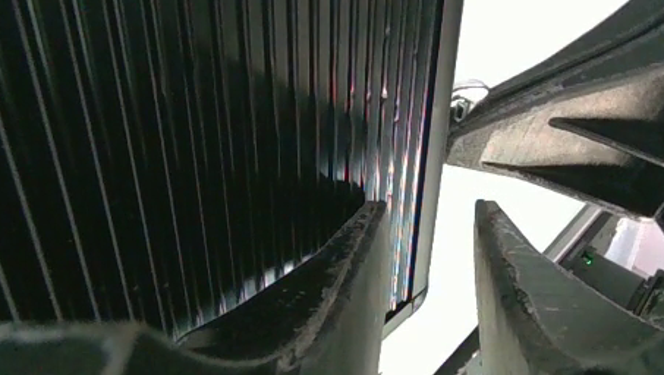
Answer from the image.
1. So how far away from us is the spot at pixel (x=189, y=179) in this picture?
10.0 cm.
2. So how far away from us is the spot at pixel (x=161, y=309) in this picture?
10.7 cm.
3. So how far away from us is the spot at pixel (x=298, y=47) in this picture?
10.4 cm.
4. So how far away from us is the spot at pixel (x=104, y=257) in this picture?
9.4 cm.
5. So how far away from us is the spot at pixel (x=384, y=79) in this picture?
12.5 cm.
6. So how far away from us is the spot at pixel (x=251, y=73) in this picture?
9.9 cm.
